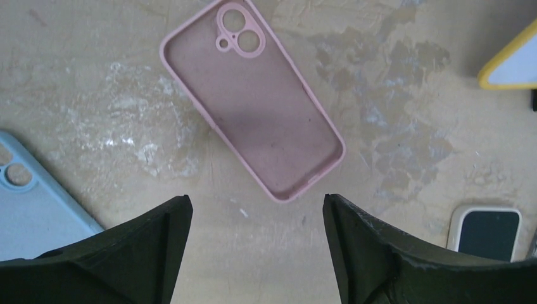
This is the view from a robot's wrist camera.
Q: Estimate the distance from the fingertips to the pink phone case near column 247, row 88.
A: Roughly 9.7 cm.
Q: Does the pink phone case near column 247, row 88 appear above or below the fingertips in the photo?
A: Above.
